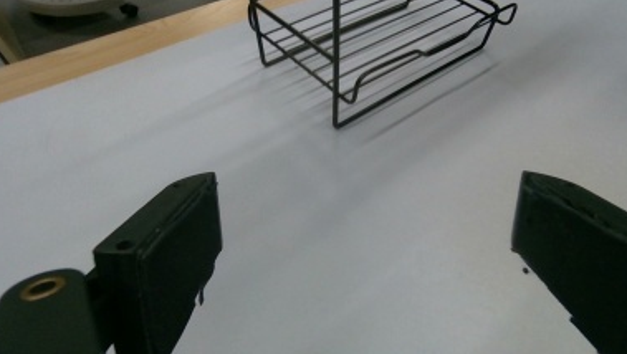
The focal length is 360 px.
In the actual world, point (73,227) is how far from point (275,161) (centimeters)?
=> 13.7 cm
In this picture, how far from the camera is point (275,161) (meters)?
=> 0.268 m
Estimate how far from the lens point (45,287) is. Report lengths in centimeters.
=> 6.5 cm
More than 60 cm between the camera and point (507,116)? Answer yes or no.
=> no
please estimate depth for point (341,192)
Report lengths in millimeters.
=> 249 mm
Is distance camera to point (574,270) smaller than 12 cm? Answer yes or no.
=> yes
